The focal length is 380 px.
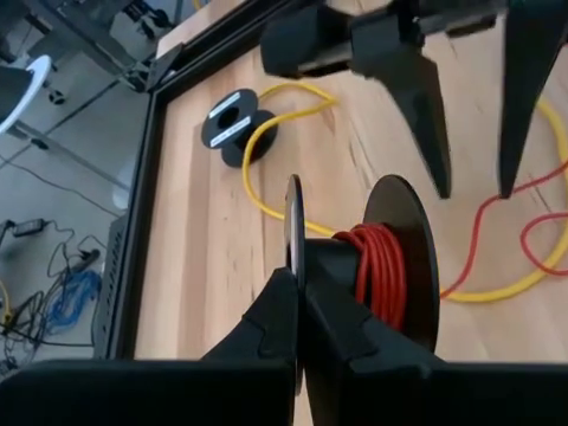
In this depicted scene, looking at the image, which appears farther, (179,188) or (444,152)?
(179,188)

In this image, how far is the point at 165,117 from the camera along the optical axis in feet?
1.614

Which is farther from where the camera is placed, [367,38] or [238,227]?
[238,227]

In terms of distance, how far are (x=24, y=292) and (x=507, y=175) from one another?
8.047 ft

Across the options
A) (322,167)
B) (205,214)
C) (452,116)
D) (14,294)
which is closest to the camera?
(452,116)

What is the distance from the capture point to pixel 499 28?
284 millimetres

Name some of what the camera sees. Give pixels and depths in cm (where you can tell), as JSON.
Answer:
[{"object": "yellow cord", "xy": [249, 155]}, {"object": "reel", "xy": [294, 231], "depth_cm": 10.9}, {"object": "reddish-orange cord", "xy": [373, 275]}]

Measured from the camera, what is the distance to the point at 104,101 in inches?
104.34

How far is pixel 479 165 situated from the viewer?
246 mm

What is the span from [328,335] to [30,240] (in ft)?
8.930

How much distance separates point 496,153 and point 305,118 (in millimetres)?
162

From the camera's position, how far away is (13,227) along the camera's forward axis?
233.7 cm

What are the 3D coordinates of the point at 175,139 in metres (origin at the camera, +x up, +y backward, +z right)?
(0.089, -0.455, -0.131)

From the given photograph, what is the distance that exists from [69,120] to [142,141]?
2941 millimetres

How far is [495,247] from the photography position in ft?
0.722

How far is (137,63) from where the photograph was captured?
91.73 inches

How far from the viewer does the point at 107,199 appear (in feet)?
6.503

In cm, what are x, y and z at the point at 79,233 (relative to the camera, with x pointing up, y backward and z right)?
(-11.0, -197.1, -108.6)
